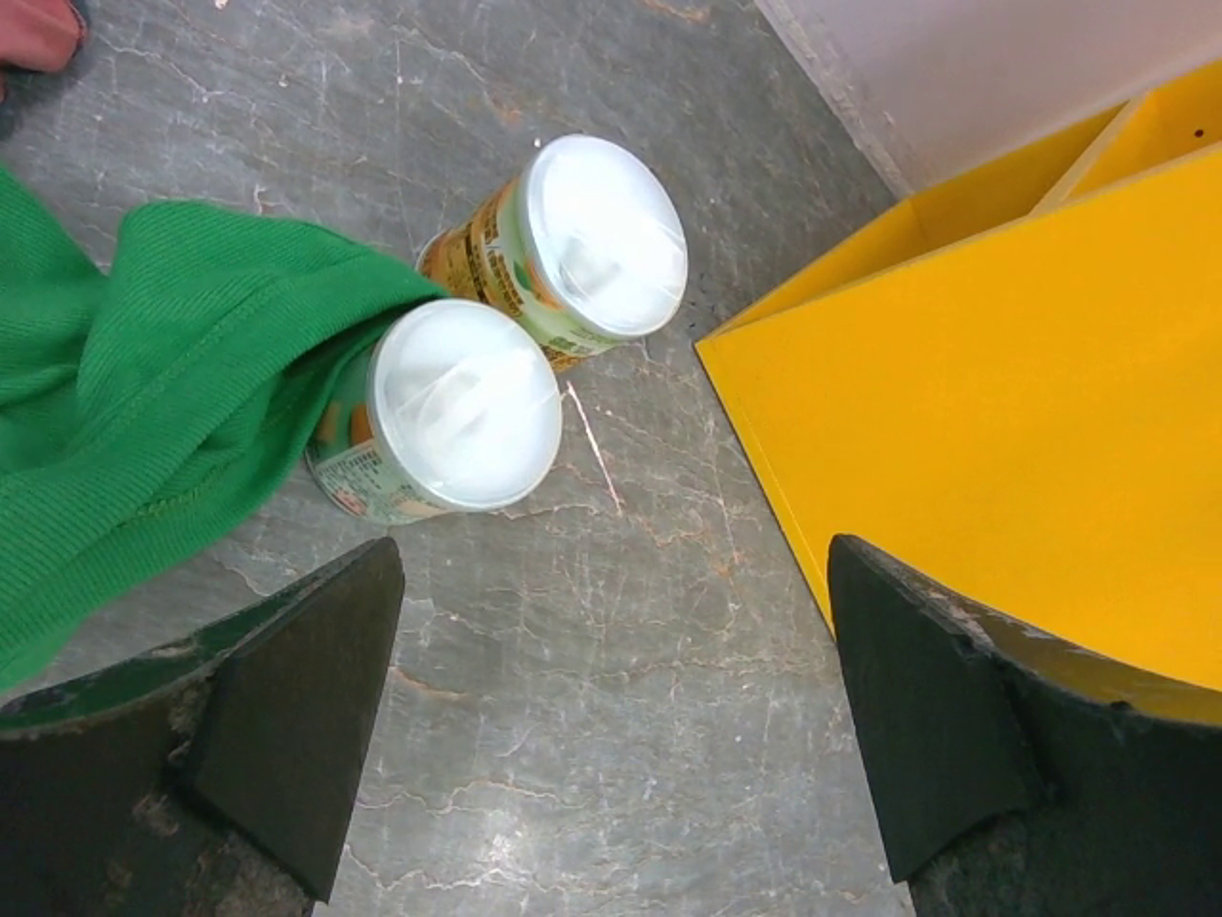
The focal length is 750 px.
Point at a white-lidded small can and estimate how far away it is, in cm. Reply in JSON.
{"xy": [579, 247], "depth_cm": 25.9}
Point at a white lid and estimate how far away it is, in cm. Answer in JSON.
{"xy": [464, 396], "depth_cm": 23.3}
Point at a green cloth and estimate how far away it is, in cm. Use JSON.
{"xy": [167, 383], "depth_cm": 20.3}
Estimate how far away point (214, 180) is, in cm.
26.0
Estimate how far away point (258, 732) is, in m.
0.092
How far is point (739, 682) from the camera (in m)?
0.399
